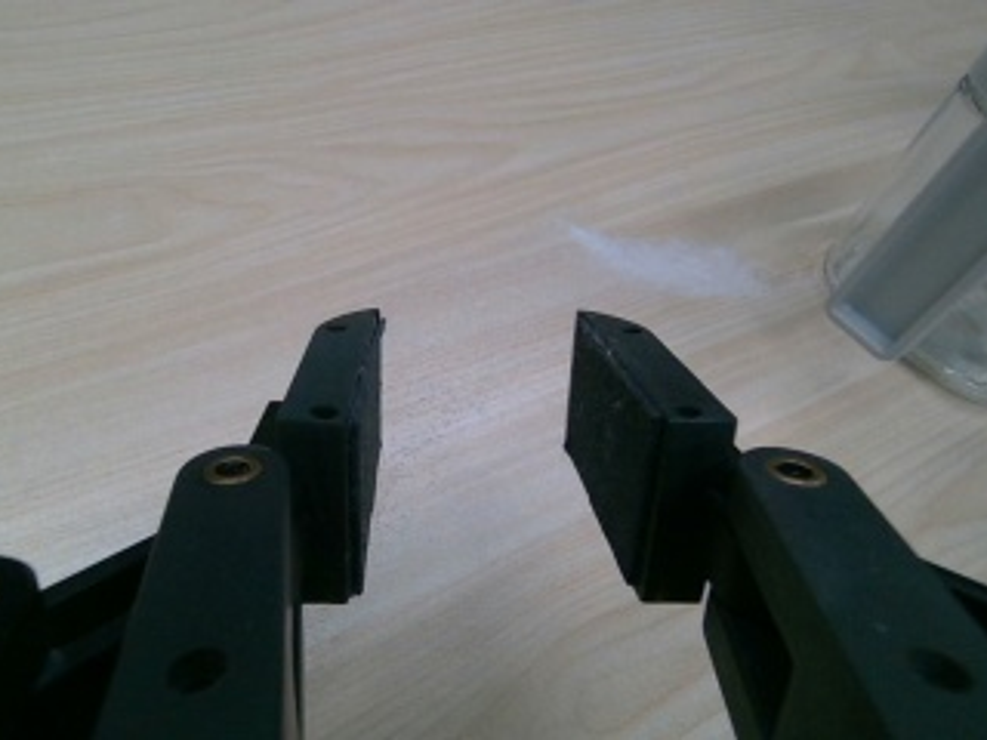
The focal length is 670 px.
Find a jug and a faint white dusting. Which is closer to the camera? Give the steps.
Jug: pixel (960, 260), depth ~ 14.8 cm
Faint white dusting: pixel (695, 269), depth ~ 21.9 cm
Depths: 14.8 < 21.9
Closer: jug
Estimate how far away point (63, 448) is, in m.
0.15
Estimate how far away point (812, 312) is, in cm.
21.2
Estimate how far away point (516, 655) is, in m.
0.13
